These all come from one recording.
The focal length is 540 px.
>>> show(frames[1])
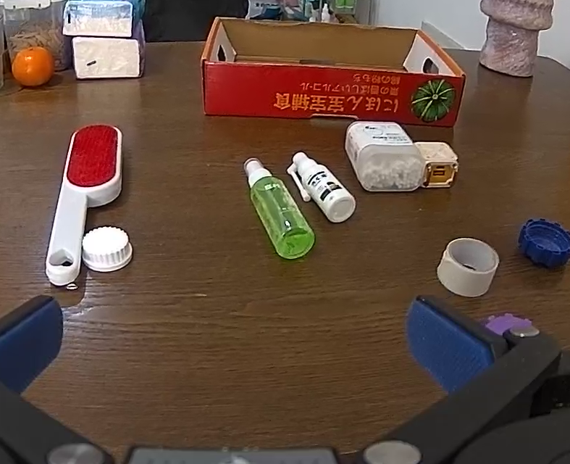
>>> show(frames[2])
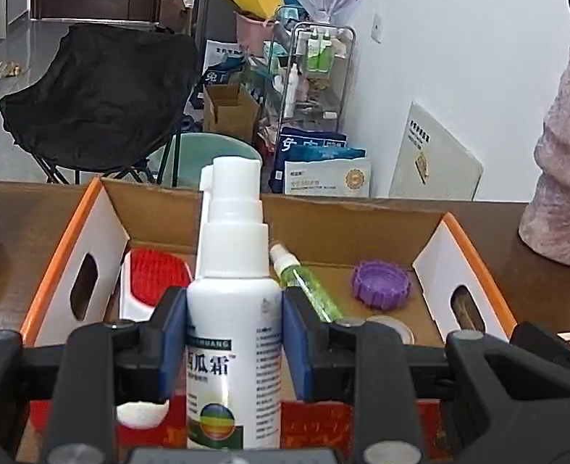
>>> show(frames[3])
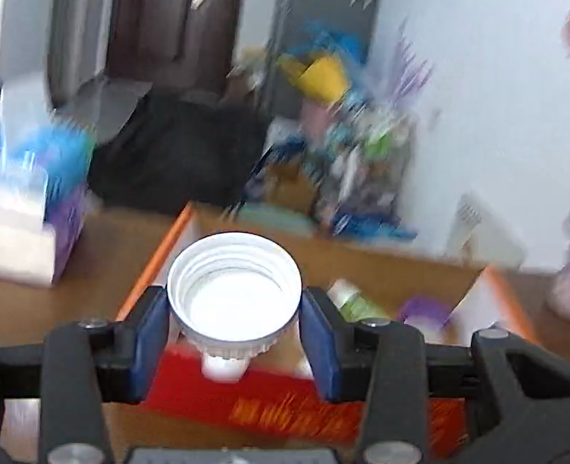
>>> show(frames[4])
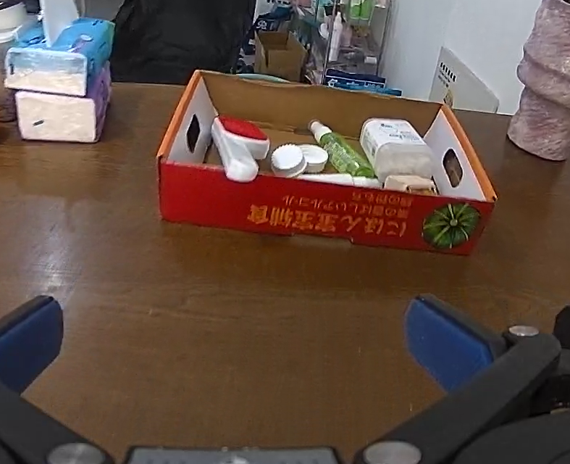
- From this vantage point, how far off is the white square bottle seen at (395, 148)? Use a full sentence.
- The distance between the lens and the white square bottle seen at (395, 148) is 57.4 cm.
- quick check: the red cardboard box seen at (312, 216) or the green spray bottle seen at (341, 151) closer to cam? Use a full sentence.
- Between the red cardboard box seen at (312, 216) and the green spray bottle seen at (341, 151), the lens is nearest to the red cardboard box.
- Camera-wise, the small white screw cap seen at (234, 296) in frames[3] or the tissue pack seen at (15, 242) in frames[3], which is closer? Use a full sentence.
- Looking at the small white screw cap seen at (234, 296) in frames[3] and the tissue pack seen at (15, 242) in frames[3], the camera sits closer to the small white screw cap.
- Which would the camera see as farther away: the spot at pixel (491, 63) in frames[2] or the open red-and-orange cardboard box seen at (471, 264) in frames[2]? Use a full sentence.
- Seen from the camera, of the spot at pixel (491, 63) in frames[2] and the open red-and-orange cardboard box seen at (471, 264) in frames[2] the further one is the spot at pixel (491, 63) in frames[2].
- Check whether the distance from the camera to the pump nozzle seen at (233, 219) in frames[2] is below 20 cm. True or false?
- True
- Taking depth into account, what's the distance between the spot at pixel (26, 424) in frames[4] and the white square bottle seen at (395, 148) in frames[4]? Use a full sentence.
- The segment joining the spot at pixel (26, 424) in frames[4] and the white square bottle seen at (395, 148) in frames[4] has a length of 54.4 cm.
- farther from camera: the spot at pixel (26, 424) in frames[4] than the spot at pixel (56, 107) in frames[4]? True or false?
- False
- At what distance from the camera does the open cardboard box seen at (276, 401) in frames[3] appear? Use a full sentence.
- Seen from the camera, the open cardboard box seen at (276, 401) in frames[3] lies at a depth of 36.3 cm.
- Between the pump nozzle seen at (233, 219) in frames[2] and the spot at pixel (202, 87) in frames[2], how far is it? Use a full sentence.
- A straight line from the spot at pixel (202, 87) in frames[2] to the pump nozzle seen at (233, 219) in frames[2] would be 263.1 cm long.
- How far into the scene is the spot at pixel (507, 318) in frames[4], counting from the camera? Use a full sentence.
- The spot at pixel (507, 318) in frames[4] sits 48.0 cm from the camera.
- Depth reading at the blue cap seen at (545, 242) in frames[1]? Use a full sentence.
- Measured from the camera, the blue cap seen at (545, 242) in frames[1] is 45.8 cm away.
